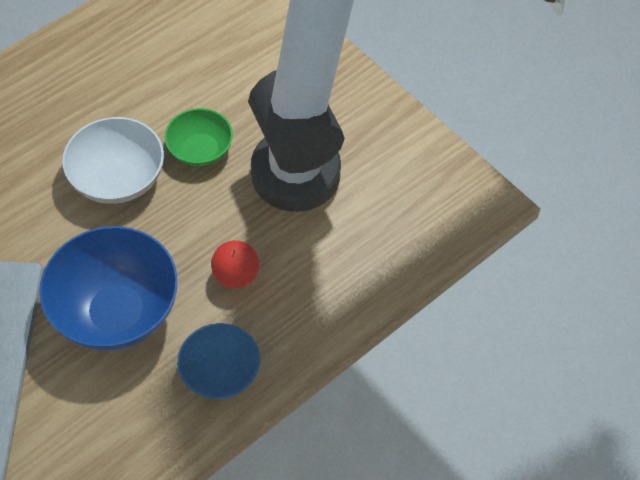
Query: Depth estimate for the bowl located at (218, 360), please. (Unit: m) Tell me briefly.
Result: Around 1.45 m.
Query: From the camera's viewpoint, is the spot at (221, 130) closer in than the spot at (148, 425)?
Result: no
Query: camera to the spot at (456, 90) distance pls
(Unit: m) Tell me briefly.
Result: 2.69 m.
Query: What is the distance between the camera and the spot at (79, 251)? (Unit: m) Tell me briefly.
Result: Roughly 1.48 m from the viewpoint.
